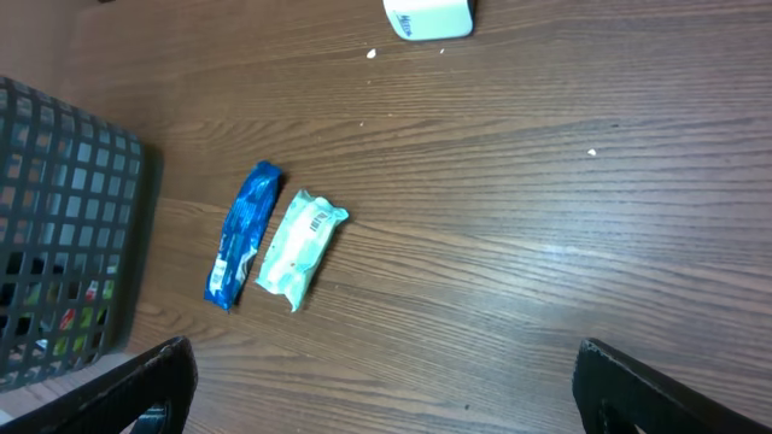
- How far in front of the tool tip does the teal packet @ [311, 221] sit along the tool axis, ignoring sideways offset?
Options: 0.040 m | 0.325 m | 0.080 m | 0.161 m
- 0.325 m
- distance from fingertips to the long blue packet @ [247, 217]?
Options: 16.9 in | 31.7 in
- 16.9 in
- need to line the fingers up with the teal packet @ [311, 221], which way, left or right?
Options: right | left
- left
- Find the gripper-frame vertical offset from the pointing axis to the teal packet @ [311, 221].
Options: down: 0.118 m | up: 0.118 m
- down: 0.118 m
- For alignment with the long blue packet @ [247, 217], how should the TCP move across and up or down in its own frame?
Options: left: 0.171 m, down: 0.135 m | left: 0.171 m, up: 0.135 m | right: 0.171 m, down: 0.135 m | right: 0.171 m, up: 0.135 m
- left: 0.171 m, down: 0.135 m
